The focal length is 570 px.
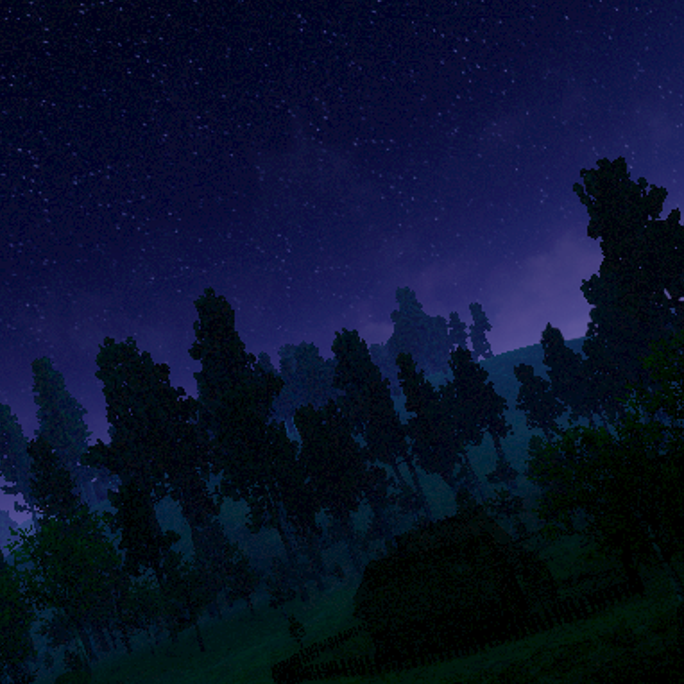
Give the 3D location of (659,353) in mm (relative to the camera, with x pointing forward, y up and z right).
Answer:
(43165, -1349, 22177)

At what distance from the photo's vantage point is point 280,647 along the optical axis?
64.8 m

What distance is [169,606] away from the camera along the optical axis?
73.1 meters

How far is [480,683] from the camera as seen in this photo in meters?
32.2

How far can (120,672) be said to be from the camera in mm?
69301

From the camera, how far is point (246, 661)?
206ft

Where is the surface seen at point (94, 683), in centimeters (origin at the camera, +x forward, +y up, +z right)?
(6361, -4244, -3066)

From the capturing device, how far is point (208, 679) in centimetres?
6016

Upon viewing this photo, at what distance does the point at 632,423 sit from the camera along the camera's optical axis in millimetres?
27711

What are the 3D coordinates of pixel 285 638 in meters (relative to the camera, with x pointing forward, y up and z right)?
(68.77, -38.26, -7.32)

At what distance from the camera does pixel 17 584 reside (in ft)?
217

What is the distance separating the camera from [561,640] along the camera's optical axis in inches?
1371
